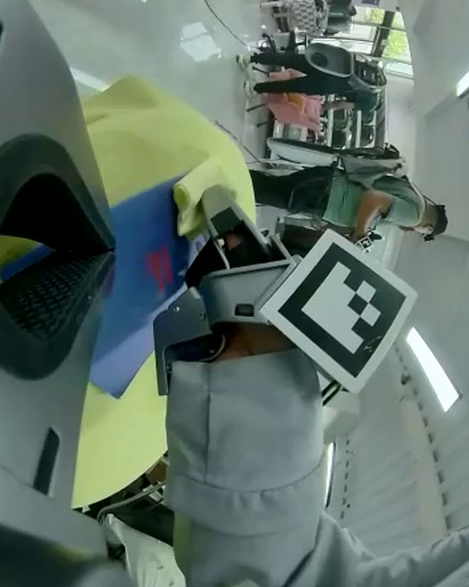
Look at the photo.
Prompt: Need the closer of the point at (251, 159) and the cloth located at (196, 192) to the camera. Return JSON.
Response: {"result": "cloth located at (196, 192)"}

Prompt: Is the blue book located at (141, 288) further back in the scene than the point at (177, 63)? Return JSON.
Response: {"result": false}

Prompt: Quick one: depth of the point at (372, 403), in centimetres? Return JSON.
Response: {"result_cm": 335.3}

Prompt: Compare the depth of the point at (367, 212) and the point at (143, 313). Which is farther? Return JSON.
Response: {"result": "point at (367, 212)"}

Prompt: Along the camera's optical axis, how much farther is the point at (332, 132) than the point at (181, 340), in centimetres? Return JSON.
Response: {"result_cm": 223.4}

